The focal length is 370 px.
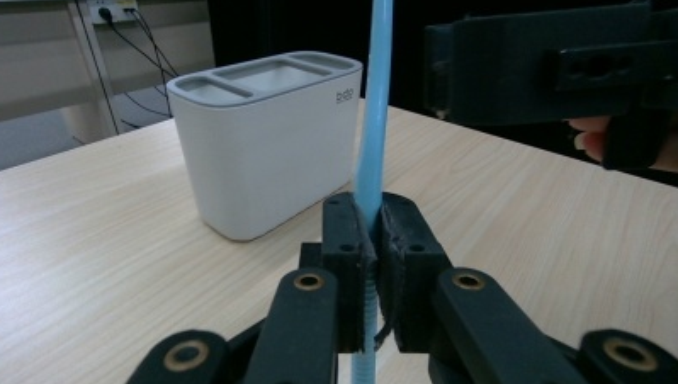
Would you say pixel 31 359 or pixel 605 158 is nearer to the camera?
pixel 605 158

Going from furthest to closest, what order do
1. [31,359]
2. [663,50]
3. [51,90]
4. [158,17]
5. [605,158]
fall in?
[158,17] → [51,90] → [31,359] → [605,158] → [663,50]

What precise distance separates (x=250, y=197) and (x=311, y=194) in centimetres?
6.8

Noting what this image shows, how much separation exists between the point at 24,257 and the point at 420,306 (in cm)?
31.0

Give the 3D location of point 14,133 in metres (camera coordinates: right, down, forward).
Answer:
(-1.591, -0.287, 1.788)

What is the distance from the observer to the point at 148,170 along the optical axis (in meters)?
0.37

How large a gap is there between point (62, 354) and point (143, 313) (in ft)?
0.14

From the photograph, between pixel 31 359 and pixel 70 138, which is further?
pixel 70 138

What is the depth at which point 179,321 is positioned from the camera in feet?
0.73

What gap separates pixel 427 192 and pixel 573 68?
0.28 metres

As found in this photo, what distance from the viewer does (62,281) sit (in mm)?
245

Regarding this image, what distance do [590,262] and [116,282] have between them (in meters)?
0.35

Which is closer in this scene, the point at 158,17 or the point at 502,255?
the point at 502,255

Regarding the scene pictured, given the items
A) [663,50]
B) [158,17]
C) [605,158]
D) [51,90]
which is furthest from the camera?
[158,17]

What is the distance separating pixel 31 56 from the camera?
117.3 centimetres

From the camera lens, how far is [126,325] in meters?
0.22

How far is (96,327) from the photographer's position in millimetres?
217

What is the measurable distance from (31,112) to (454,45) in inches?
62.19

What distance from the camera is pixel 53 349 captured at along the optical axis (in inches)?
8.02

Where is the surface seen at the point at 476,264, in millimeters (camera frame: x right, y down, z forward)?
(104, 55, 278)

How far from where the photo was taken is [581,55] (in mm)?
77

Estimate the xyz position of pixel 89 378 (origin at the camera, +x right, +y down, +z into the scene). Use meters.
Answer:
(-0.132, 0.098, 0.191)

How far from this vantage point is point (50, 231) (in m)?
0.29
